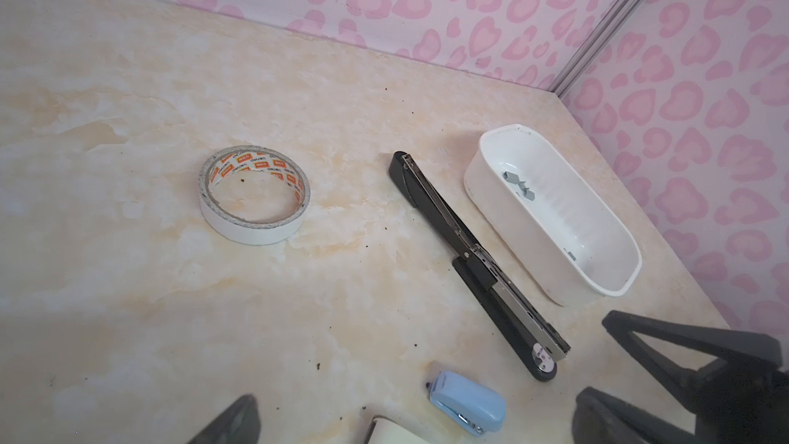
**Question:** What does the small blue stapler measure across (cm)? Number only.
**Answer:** 3.6

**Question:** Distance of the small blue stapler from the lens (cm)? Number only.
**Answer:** 25.9

